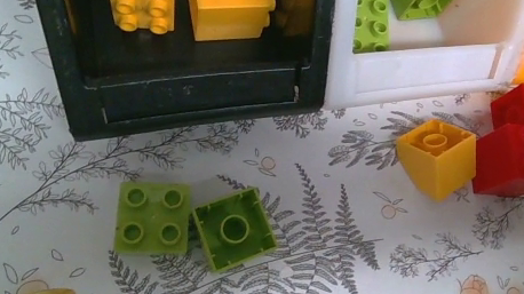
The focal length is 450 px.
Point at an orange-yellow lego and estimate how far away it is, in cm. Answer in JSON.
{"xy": [436, 157], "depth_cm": 23.6}
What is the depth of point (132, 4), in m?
0.222
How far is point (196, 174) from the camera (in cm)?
23.2
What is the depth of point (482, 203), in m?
0.269
